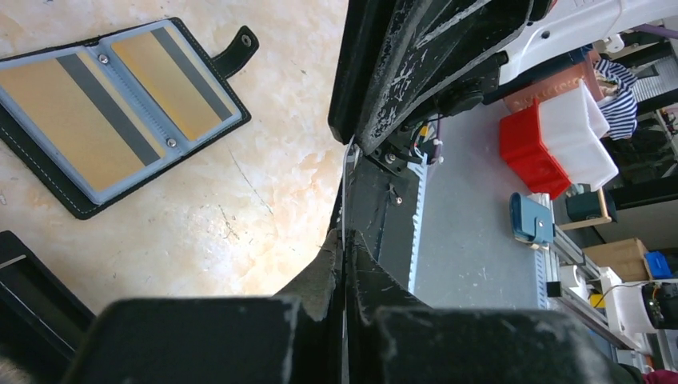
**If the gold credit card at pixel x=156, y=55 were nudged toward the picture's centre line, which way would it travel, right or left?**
right

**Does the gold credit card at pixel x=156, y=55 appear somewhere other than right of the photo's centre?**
yes

